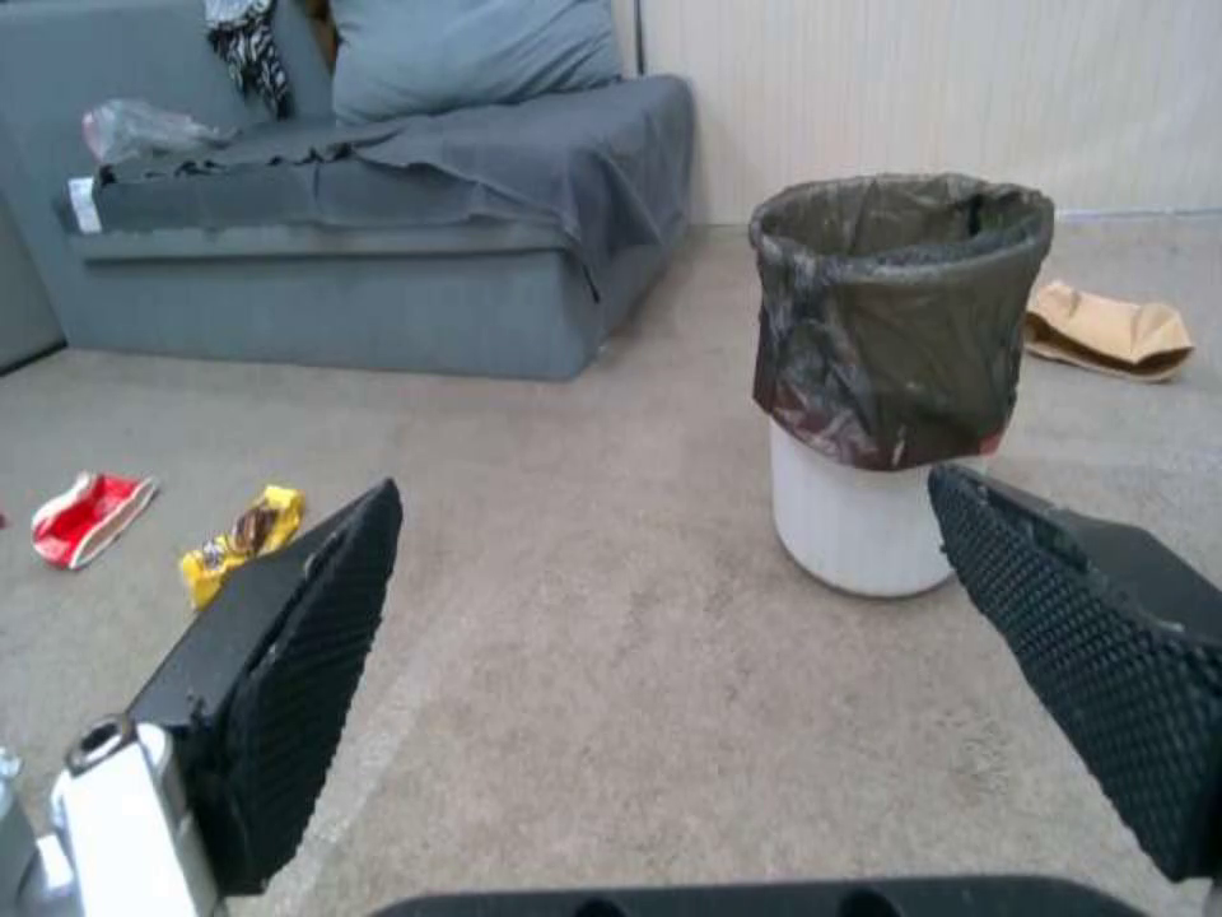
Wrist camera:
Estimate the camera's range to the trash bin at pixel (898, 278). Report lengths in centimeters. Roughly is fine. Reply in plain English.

The trash bin at pixel (898, 278) has a depth from the camera of 42 cm.

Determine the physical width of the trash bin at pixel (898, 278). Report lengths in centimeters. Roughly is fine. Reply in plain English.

The breadth of the trash bin at pixel (898, 278) is about 21 cm.

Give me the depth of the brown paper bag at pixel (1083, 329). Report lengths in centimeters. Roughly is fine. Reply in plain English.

The z-distance from the camera to the brown paper bag at pixel (1083, 329) is 87 cm.

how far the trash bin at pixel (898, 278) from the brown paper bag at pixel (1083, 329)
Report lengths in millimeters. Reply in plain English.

As the crow flies, the trash bin at pixel (898, 278) to the brown paper bag at pixel (1083, 329) is 654 mm.

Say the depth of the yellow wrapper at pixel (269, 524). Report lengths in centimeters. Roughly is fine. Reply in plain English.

Looking through the camera, the yellow wrapper at pixel (269, 524) is about 75 cm away.

